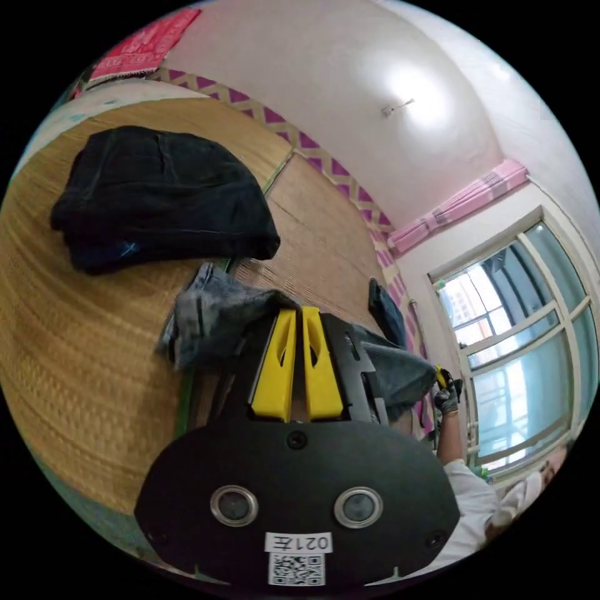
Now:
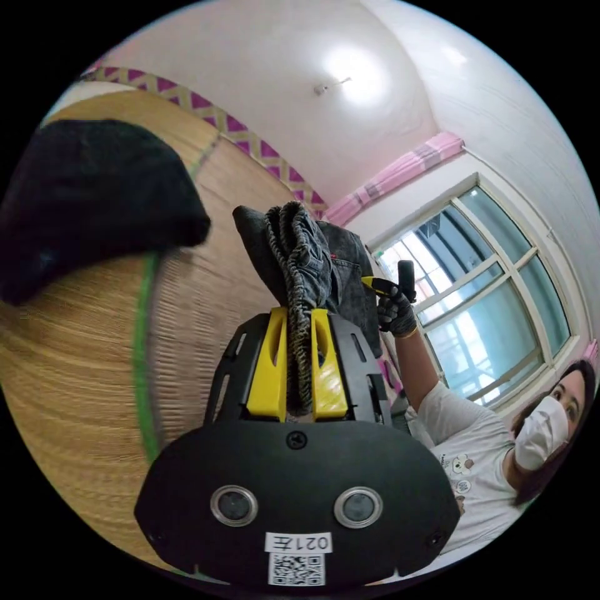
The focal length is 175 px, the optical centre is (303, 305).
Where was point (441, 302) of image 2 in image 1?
[497, 345]
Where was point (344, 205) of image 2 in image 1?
[411, 229]
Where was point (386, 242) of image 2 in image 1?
[450, 273]
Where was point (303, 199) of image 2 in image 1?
[371, 219]
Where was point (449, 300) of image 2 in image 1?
[505, 344]
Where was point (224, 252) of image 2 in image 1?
[289, 266]
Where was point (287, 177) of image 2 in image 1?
[356, 196]
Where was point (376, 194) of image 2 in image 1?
[444, 221]
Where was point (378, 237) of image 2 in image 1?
[442, 267]
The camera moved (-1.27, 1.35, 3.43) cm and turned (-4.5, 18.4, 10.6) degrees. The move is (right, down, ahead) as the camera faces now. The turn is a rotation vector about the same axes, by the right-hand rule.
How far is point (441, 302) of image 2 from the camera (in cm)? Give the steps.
Match in image 1: (497, 345)
Lens distortion: too large to triangulate
Depth ≈ 147.0 cm
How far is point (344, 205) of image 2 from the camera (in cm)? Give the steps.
Match in image 1: (411, 229)
Lens distortion: too large to triangulate
Depth ≈ 186.9 cm
